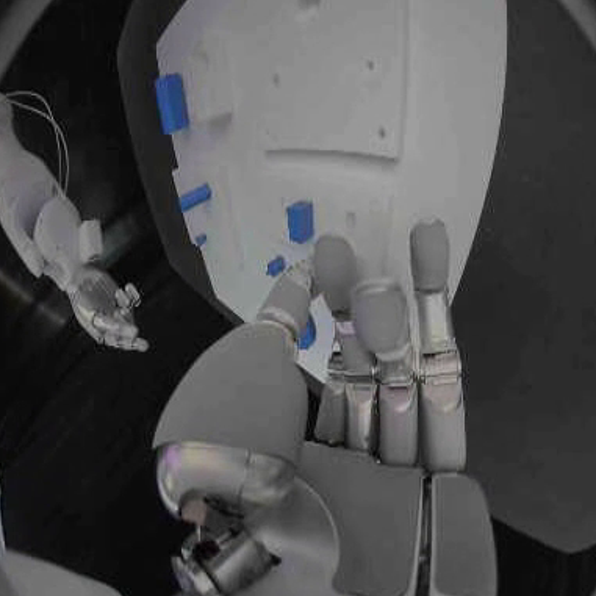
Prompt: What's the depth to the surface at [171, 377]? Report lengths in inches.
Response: 30.7 inches

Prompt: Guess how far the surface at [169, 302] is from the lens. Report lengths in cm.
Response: 111.4 centimetres

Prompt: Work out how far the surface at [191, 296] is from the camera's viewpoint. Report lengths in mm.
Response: 1127 millimetres

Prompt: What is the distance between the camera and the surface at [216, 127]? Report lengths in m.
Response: 0.190 metres

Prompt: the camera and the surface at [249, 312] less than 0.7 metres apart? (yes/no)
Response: yes

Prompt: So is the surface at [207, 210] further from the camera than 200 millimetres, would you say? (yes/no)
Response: yes

